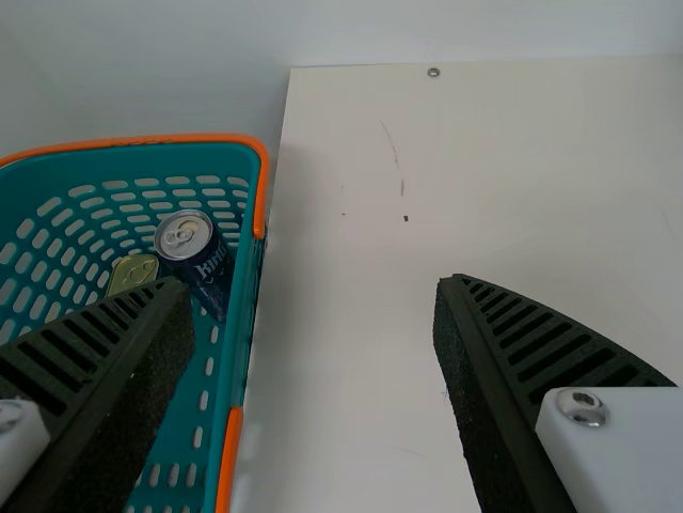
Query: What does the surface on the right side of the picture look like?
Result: Plain white, with a few scuffs and specks
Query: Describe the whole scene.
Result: Two dark gripper fingers reach in from the bottom corners over a plain white surface. On the left is a teal basket with orange trim, holding a dark blue drink can and a gold-coloured tin. The rest of the white surface is empty apart from a few scuffs and specks, with a pale wall behind it.
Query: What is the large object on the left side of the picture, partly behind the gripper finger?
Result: A teal plastic basket with orange trim
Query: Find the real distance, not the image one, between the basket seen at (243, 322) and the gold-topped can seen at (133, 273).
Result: Just about 10.3 inches.
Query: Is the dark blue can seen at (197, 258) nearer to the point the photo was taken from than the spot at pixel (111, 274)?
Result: yes
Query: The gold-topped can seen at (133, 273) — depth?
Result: The camera is 19.1 inches from the gold-topped can seen at (133, 273).
